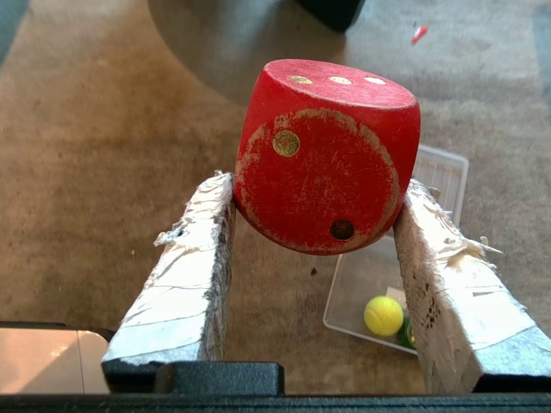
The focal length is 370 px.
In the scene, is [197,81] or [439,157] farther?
[197,81]

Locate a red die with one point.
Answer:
(324, 155)

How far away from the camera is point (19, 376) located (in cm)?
42.0

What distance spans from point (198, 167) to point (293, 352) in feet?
1.35

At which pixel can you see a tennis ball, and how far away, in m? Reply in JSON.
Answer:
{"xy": [384, 315], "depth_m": 0.613}

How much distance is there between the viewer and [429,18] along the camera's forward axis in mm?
930

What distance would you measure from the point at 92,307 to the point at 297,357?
1.273 ft

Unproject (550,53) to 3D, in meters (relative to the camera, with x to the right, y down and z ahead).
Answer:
(0.670, -0.374, 0.888)

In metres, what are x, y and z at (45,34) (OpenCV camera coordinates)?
(-0.571, -0.426, 0.924)

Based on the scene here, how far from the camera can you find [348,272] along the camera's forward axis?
69.7cm

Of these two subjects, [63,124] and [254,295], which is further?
[63,124]

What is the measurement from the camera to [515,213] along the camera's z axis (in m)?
0.74

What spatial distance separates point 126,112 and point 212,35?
0.943ft

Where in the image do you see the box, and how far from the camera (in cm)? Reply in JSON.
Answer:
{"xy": [356, 287], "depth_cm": 68.7}

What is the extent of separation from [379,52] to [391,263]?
51.8 centimetres

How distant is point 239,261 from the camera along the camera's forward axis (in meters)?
0.71

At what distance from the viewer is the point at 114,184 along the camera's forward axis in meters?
0.78

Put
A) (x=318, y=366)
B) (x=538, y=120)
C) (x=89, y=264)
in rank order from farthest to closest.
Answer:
(x=538, y=120) → (x=89, y=264) → (x=318, y=366)

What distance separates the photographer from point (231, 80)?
86.6cm

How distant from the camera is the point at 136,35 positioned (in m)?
0.92
